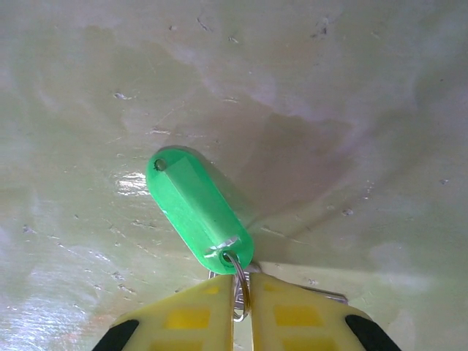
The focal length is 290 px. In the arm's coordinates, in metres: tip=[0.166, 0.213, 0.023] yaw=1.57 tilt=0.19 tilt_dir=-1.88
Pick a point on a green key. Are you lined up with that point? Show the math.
Green key: at (199, 213)
Where the gripper would land: (245, 268)
Gap right in the image ≈ -0.015 m
Gap up in the image ≈ 0.023 m
Image right, in the arm's axes = (cos(yaw), sin(yaw)) = (cos(1.57), sin(1.57)) = (0.001, 1.000)
Image up, in the arm's axes = (-sin(yaw), cos(yaw)) = (-1.000, 0.001)
Move = gap right × image right + gap up × image up = -0.015 × (0.001, 1.000) + 0.023 × (-1.000, 0.001) = (-0.023, -0.015) m
Target = tip + move = (0.166, 0.213) + (-0.023, -0.015) = (0.143, 0.198) m
Distance to move = √((-0.023)² + (-0.015)²) = 0.027 m
Lined up (within 0.02 m)? 0.027 ≥ 0.02, so no
